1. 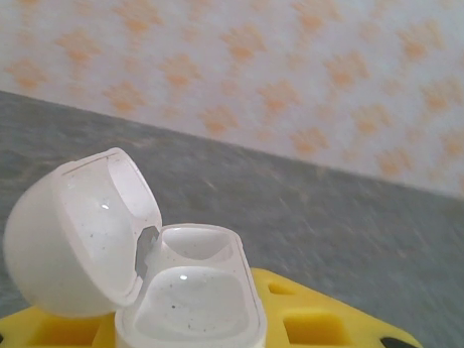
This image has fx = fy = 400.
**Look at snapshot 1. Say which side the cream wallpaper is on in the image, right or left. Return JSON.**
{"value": "right"}

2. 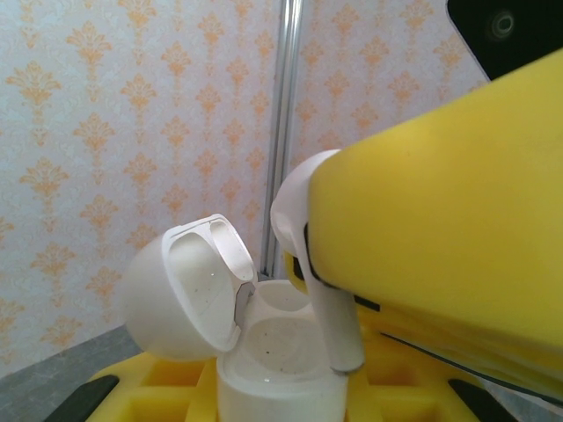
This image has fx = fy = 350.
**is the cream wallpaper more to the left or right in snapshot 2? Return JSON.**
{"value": "left"}

